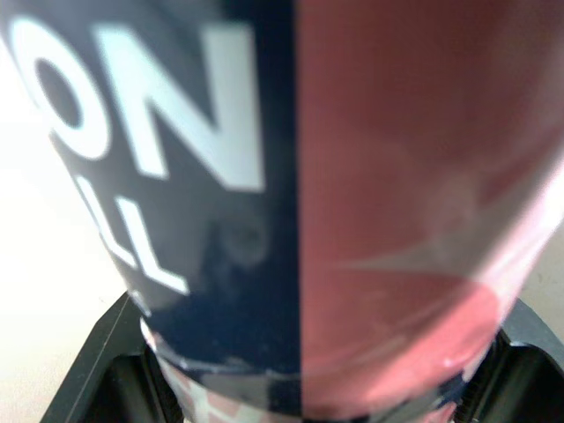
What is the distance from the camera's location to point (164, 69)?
3.8cm

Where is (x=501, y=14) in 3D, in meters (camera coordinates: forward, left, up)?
(0.036, -0.023, 0.021)

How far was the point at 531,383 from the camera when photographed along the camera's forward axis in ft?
0.206

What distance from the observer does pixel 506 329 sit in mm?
63

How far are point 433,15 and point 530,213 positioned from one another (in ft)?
0.132

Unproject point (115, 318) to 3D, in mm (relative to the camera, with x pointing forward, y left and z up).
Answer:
(68, 33, -22)

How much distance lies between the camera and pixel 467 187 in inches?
1.83

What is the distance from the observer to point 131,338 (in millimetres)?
64

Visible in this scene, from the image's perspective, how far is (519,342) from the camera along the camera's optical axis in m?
0.061

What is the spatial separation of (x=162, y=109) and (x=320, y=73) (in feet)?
0.062

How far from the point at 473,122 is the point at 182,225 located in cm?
4.0

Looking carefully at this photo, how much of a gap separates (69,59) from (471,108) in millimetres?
49

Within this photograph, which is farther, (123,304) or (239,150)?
(123,304)

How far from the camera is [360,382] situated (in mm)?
59

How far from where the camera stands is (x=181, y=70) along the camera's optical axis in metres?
0.038

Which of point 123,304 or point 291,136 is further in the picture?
point 123,304

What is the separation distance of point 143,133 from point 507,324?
70mm

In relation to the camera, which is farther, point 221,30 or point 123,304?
point 123,304

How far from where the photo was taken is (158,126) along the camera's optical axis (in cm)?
4.2

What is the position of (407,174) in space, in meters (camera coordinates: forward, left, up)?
(0.042, -0.015, 0.004)

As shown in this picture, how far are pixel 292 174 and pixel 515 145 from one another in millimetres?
32
